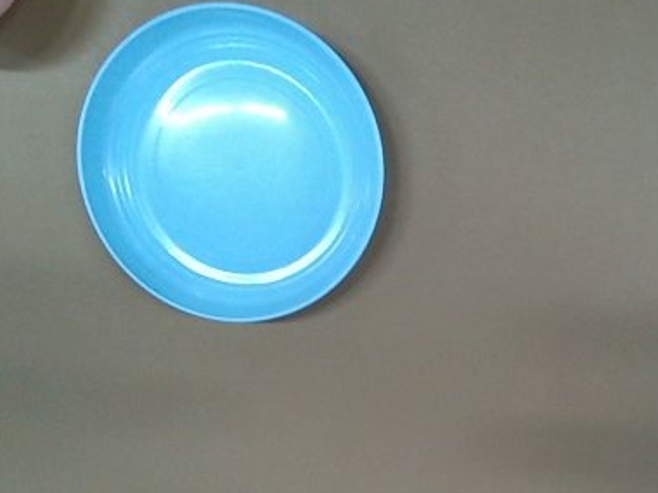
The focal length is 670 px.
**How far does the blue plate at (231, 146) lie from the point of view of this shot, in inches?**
17.4

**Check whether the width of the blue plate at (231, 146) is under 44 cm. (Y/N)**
Y.

